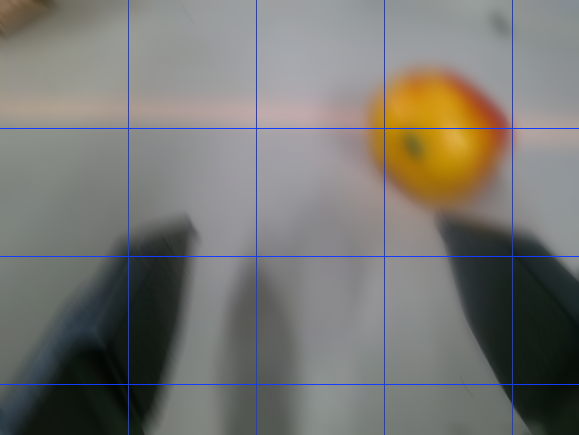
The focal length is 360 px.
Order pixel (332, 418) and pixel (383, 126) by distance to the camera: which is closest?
The nearer to the camera, of pixel (332, 418) and pixel (383, 126), is pixel (332, 418).
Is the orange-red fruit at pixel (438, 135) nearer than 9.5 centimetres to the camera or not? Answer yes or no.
No
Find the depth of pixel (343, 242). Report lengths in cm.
Measured from the camera, pixel (343, 242) is 15 centimetres away.
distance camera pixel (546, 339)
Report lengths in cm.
The distance from the camera to pixel (546, 339) is 6 centimetres.
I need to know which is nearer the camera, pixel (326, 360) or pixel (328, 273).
Checking pixel (326, 360) against pixel (328, 273), the one with less depth is pixel (326, 360).
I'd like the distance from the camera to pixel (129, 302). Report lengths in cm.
From where the picture was taken, pixel (129, 302) is about 6 centimetres away.
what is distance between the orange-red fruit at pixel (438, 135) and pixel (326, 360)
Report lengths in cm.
The Euclidean distance from the orange-red fruit at pixel (438, 135) to pixel (326, 360) measures 10 centimetres.
